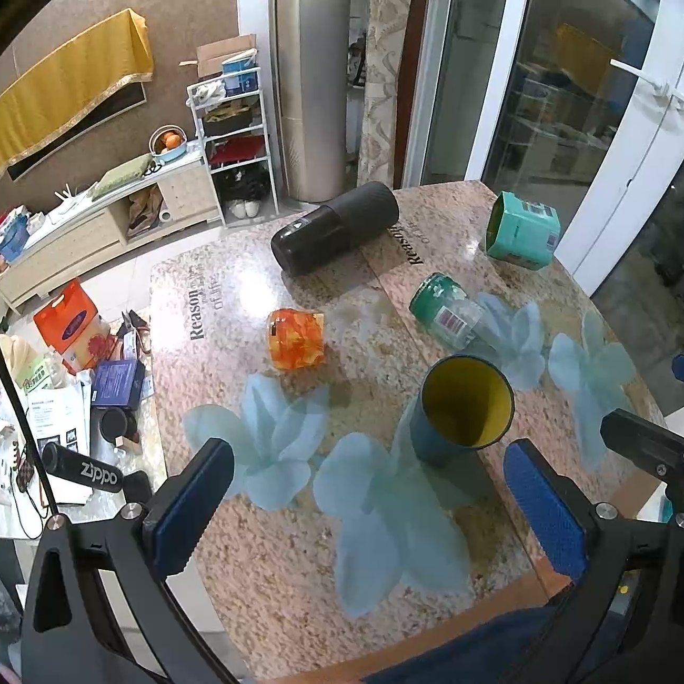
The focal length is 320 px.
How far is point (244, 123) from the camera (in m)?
1.120
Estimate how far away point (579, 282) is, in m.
0.784
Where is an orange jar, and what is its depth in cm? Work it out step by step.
Position in the image: (297, 338)
Edge pixels: (295, 309), (295, 369)
Size in pixels = 369 - 309 = 60 px
Physical size ≈ 6.2 cm
Depth = focal length * physical size / size in pixels = 320 * 6.2 / 60 = 33.1 cm
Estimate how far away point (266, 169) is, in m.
1.430
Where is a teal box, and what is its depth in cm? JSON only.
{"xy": [523, 230], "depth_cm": 39.8}
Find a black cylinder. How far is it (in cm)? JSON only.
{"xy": [333, 229], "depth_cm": 39.4}
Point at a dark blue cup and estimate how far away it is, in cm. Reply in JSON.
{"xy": [460, 408], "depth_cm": 31.6}
